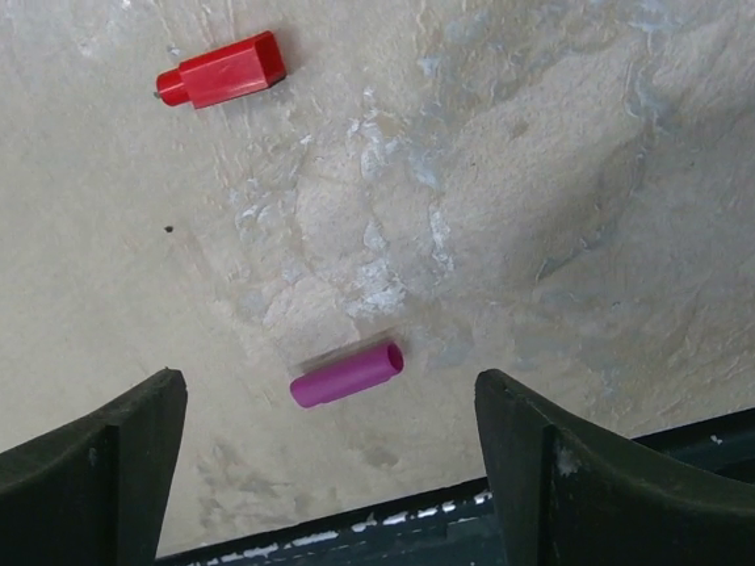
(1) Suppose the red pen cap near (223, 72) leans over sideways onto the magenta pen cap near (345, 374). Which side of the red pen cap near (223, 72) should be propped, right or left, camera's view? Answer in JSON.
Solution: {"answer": "right"}
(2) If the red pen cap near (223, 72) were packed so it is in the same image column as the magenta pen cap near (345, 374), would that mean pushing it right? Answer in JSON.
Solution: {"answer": "yes"}
